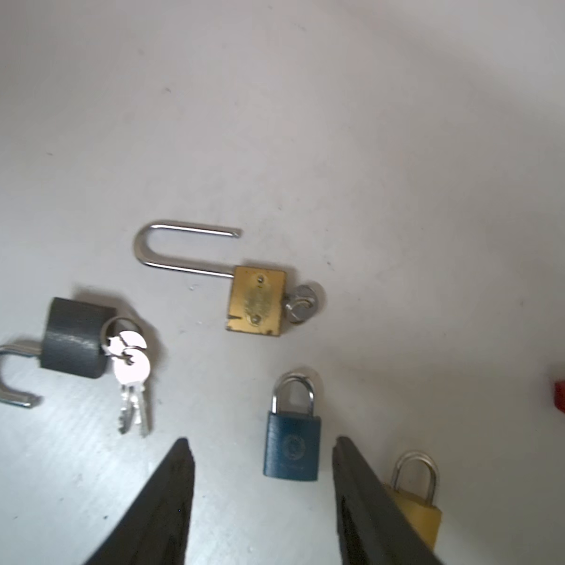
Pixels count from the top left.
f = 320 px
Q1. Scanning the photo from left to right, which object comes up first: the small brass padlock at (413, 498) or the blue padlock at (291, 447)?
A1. The blue padlock.

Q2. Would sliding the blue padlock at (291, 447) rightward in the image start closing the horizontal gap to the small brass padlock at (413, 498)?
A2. Yes.

